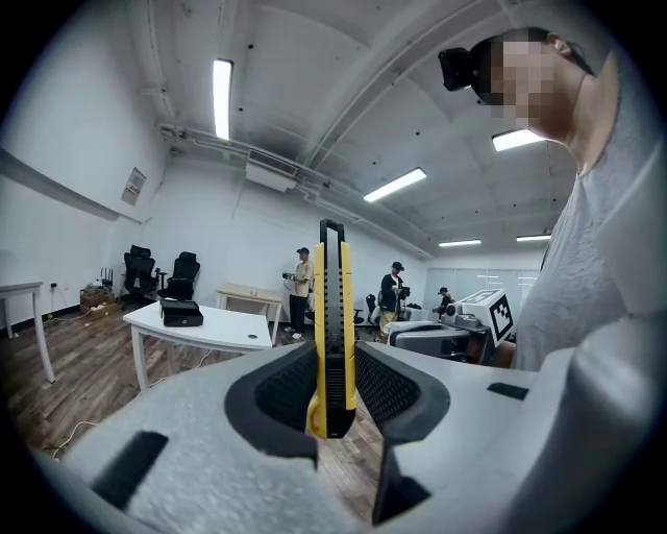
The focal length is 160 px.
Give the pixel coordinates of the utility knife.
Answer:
(334,314)

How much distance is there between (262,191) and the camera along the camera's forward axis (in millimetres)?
3004

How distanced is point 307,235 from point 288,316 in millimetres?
1906

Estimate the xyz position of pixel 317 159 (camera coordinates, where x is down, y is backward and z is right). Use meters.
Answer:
(-2.147, -2.804, -0.335)

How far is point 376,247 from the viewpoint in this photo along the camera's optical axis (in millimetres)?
4607

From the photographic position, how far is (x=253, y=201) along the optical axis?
2.933 meters

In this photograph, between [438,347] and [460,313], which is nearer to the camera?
[438,347]

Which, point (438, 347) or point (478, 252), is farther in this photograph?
point (478, 252)

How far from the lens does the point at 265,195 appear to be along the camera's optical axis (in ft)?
9.982

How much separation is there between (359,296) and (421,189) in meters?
3.184

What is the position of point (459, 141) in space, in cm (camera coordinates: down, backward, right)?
(-199.3, -171.6, 199.4)

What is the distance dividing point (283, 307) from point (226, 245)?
1.745m

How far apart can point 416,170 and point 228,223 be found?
3.320m

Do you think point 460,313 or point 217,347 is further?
point 217,347

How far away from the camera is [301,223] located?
348.6 cm

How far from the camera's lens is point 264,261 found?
3101 millimetres

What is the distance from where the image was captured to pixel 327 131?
76.54 inches

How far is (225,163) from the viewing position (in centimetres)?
248.2
